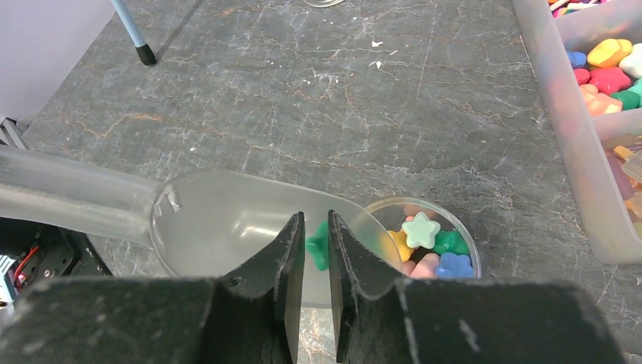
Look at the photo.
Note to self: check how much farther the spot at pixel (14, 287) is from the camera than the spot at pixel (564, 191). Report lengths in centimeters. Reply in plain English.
by 19.5 centimeters
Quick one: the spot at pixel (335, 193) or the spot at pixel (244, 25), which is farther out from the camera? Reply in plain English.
The spot at pixel (244, 25), by depth.
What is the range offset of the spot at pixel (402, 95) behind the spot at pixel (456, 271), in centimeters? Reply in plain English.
About 9.3 centimeters.
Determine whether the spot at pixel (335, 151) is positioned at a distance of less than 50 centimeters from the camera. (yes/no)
Yes.
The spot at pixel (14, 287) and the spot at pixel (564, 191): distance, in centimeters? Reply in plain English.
About 59.4 centimeters.
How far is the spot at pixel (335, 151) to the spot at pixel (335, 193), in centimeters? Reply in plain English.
I'd say 4.0 centimeters.
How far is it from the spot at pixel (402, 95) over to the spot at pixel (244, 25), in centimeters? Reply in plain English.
24.0 centimeters or so.
